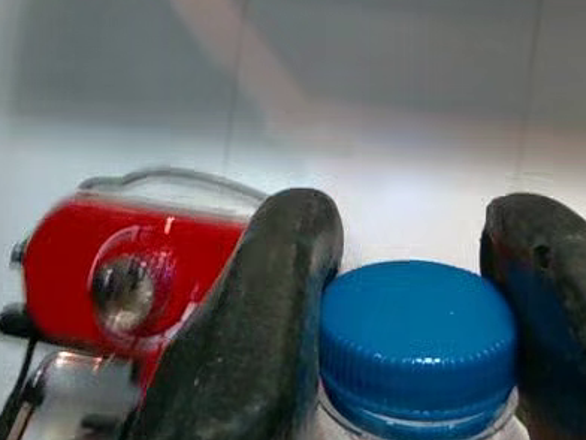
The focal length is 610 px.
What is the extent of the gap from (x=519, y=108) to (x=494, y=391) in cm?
52.4

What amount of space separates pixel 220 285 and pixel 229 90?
1.857 feet

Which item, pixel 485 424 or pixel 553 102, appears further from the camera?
pixel 553 102

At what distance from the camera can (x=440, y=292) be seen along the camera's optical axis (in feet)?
0.275

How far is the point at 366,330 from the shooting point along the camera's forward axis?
0.251 ft

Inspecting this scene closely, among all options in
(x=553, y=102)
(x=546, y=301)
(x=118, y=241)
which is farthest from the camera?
(x=553, y=102)

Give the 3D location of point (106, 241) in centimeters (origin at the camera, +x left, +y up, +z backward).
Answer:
(12.5, -1.3, -42.8)

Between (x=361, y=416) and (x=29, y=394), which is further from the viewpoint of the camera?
(x=29, y=394)

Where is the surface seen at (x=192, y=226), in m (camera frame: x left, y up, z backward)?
(0.066, -0.003, -0.413)

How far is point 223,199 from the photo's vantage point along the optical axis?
623 mm

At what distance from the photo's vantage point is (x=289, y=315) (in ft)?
0.219

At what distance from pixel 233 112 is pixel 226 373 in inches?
22.61

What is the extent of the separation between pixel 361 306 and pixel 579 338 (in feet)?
0.093

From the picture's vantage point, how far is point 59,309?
441mm

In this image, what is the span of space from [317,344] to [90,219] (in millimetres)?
383

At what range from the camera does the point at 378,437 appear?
0.075 meters

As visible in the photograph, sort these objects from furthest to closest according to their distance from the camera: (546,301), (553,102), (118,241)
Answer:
(553,102), (118,241), (546,301)

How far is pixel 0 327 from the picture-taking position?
0.553 metres

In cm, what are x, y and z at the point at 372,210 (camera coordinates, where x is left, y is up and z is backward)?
(-7.8, 1.0, -58.6)

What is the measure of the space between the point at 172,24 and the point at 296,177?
0.207 meters

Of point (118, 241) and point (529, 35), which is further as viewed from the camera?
point (529, 35)

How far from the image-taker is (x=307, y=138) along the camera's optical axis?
600 mm

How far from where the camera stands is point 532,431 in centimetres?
7.8
